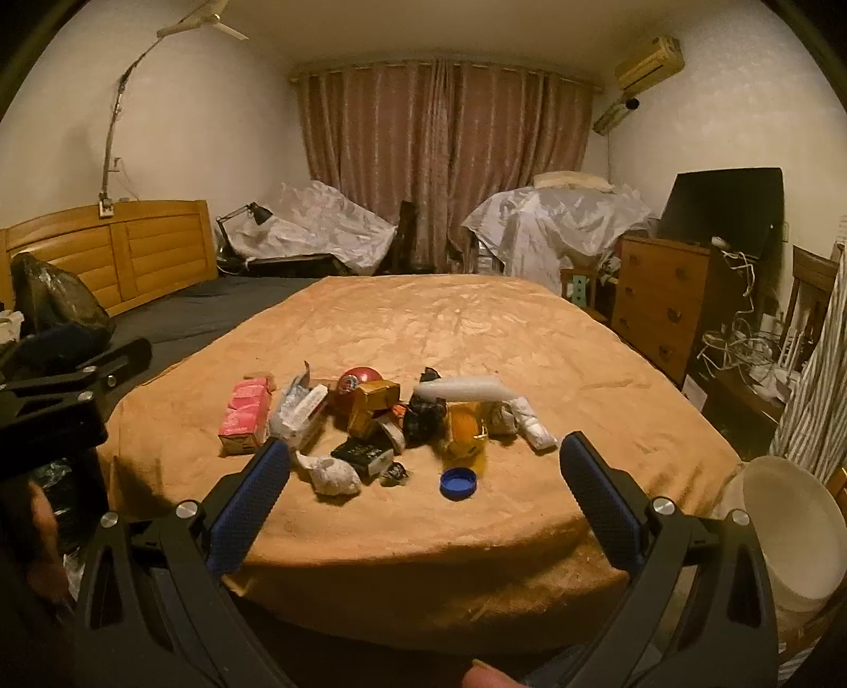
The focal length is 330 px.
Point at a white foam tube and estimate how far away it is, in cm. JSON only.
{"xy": [469, 388], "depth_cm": 41.7}
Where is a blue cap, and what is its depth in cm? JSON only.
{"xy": [457, 481], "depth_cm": 33.9}
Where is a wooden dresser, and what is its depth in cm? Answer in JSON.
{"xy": [677, 290], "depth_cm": 111.1}
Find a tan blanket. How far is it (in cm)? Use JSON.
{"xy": [504, 569], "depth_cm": 24.6}
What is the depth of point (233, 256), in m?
1.86
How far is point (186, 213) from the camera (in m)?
1.41
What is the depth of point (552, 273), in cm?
202.9
